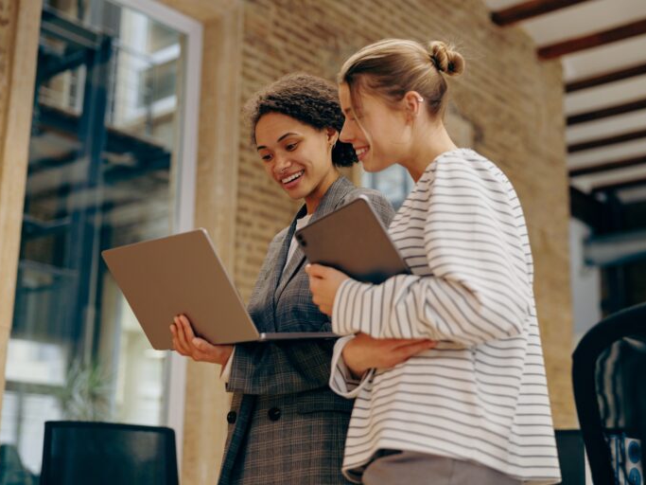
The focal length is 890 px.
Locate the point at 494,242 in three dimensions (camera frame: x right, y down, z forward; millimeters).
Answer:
(274, 1, 1417)

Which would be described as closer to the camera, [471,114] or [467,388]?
[467,388]

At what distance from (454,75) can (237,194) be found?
3208 mm

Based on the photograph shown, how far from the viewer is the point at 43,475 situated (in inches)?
106

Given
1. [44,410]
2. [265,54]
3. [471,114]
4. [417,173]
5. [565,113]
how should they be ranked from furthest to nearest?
1. [565,113]
2. [471,114]
3. [265,54]
4. [44,410]
5. [417,173]

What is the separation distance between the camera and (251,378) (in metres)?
1.83

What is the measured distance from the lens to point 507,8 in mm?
7585

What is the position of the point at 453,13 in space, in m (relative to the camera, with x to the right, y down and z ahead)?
(1.05, -1.83, 7.09)

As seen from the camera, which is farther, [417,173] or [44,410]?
[44,410]

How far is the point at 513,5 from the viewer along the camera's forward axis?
7.56 meters

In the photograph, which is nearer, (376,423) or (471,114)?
(376,423)

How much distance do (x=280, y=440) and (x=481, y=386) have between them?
1.82ft

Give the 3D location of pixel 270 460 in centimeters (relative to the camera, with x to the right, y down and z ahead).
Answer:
(-11, 45, 182)

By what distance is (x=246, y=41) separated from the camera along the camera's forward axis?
5.02 meters

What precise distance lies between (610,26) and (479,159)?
22.3 ft

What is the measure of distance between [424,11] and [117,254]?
17.1ft

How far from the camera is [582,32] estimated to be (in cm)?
792

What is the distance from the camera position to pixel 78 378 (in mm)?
4552

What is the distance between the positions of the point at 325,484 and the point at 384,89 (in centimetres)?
78

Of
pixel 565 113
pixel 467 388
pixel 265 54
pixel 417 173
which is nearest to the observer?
pixel 467 388

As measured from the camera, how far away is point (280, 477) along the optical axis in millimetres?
1797

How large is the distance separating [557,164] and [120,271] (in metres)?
6.85

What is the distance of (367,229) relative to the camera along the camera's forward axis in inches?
57.5
